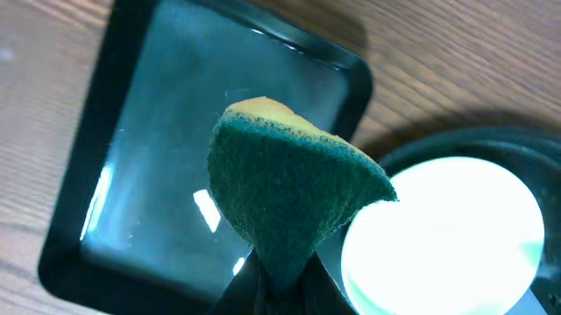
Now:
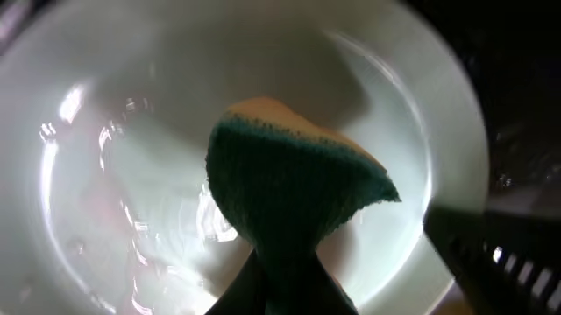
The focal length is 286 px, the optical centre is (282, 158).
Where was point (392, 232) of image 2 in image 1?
[480, 261]
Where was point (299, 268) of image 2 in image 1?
on the gripper
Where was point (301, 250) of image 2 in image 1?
on the gripper
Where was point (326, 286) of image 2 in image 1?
on the gripper
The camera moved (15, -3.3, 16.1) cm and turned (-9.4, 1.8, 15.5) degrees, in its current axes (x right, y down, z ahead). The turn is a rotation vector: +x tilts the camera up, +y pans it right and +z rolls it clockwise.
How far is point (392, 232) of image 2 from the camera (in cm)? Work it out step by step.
In image 1: (480, 261)
Lens distortion: small
Without the rotation = (480, 261) rotated by (9.4, -1.8, -15.5) degrees = (475, 158)
Disparity in x = 475 - 392 = 83 px
Pixels from centre = 475 - 282 = 193 px
Depth = (focal length * move right - pixels from centre * move ahead) / disparity = (286 * 15 - 193 * 16.1) / 83 = (4290 - 3107.3) / 83 = 1182.7 / 83 = 14.2 cm
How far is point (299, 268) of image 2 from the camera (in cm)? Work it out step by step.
In image 1: it moves with the camera, so can't triangulate
Estimated depth: about 7.7 cm
